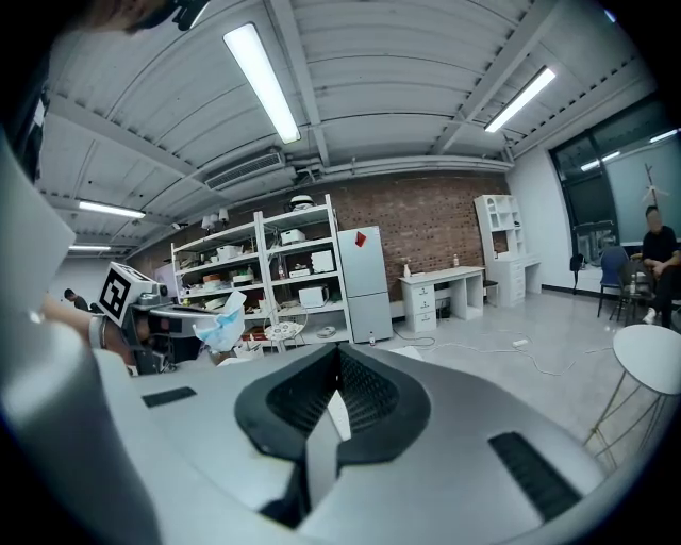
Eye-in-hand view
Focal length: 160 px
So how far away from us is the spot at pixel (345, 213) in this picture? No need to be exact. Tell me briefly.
2.6 metres or so.
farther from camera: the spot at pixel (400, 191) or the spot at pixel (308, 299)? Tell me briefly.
The spot at pixel (400, 191), by depth.
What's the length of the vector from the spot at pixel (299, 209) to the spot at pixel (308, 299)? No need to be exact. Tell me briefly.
Best guess: 1.2 metres.
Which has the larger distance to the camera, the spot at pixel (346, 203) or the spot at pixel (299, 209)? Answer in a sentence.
I think the spot at pixel (346, 203).
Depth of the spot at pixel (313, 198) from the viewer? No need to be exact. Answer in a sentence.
That's 2.6 metres.
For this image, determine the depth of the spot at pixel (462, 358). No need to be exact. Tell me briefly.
1.3 metres.
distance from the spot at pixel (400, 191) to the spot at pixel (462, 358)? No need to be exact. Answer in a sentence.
That's roughly 2.6 metres.
